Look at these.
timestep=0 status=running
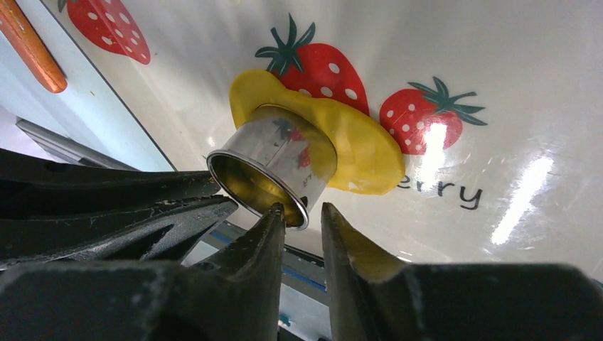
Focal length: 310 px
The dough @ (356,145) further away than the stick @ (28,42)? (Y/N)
N

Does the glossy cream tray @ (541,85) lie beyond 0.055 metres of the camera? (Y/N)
Y

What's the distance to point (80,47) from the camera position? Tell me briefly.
Point (80,47) sits about 0.190 metres away.

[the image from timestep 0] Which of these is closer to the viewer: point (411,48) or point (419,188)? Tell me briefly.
That's point (411,48).

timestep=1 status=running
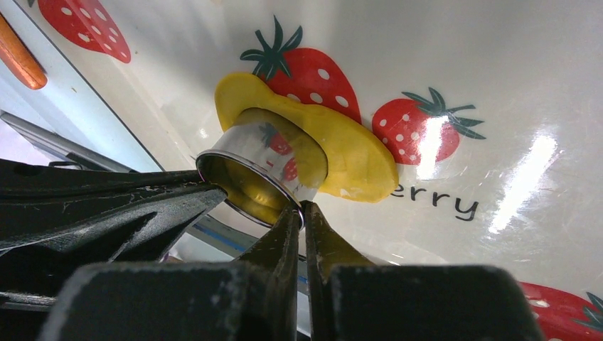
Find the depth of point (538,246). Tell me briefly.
Approximately 0.128 metres.

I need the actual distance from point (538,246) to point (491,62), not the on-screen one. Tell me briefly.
Straight line: 0.089 metres.

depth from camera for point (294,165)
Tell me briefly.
0.135 metres from the camera.

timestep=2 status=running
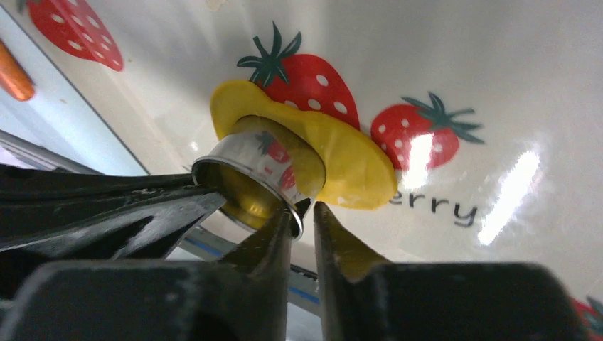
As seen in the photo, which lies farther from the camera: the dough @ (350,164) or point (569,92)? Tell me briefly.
Looks like the dough @ (350,164).

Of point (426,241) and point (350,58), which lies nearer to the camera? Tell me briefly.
Point (350,58) is the nearer one.

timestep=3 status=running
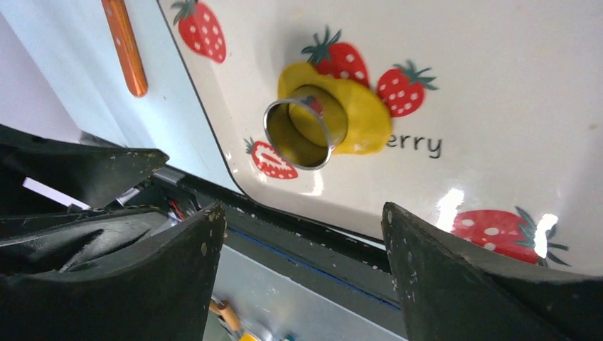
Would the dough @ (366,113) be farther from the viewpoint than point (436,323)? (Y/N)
Y

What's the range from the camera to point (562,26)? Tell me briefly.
0.140 metres.

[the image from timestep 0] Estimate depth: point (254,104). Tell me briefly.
About 0.162 metres from the camera.

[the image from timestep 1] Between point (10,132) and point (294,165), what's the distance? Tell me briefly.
Somewhere around 0.735 metres.

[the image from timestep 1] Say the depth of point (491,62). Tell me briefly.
Roughly 0.084 metres.

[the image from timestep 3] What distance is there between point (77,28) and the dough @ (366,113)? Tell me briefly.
About 0.415 metres.

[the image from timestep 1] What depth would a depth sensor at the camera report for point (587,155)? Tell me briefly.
About 0.090 metres.

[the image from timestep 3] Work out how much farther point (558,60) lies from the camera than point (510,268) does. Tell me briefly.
Around 0.078 metres, I think.

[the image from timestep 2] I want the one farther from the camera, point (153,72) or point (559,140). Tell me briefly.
My answer is point (153,72).

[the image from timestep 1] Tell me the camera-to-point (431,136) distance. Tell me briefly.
It's 0.113 metres away.

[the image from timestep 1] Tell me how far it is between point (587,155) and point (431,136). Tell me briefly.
Approximately 0.044 metres.

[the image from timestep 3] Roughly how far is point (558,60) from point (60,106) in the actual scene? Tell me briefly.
That's roughly 0.820 metres.

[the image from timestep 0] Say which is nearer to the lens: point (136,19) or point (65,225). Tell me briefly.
Going with point (65,225).

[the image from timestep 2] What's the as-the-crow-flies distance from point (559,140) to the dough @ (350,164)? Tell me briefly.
My estimate is 0.073 metres.

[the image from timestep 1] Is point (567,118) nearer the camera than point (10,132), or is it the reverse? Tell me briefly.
Point (567,118) is the nearer one.

